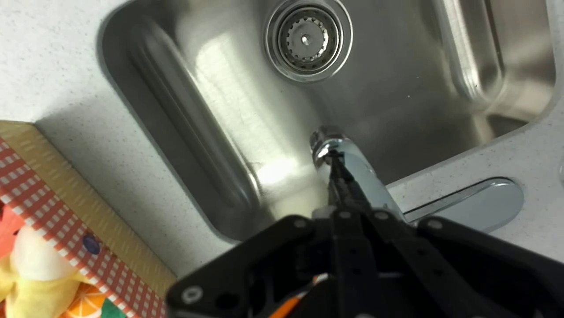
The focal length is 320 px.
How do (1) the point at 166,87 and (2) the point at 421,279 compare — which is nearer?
(2) the point at 421,279

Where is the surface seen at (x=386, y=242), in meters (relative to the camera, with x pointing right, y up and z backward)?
(0.035, -0.028, -0.109)

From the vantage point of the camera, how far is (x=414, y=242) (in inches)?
4.03

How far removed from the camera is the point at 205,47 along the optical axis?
0.424 meters

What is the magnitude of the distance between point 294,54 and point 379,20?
0.392 feet

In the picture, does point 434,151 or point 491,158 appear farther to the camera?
point 434,151

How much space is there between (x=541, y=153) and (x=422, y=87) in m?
0.169

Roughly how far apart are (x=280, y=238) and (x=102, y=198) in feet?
0.951

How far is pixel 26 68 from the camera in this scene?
0.933 feet

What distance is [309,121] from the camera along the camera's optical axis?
47.3 centimetres

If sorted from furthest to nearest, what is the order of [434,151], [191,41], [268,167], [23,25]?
1. [268,167]
2. [191,41]
3. [434,151]
4. [23,25]

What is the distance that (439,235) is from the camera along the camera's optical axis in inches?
4.49

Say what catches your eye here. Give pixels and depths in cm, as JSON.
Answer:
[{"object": "sink", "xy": [396, 88], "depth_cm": 45.7}, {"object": "tap nozzle", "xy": [363, 174], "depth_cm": 19.5}, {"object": "base plate", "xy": [480, 203], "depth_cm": 34.0}, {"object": "checked box", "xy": [88, 207], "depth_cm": 29.8}]

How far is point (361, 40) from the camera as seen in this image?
1.431 ft

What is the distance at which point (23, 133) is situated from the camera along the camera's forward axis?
0.907 feet

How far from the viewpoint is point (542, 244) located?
376 mm

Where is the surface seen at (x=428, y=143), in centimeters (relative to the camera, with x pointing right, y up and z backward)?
(19.1, 2.1, -42.5)
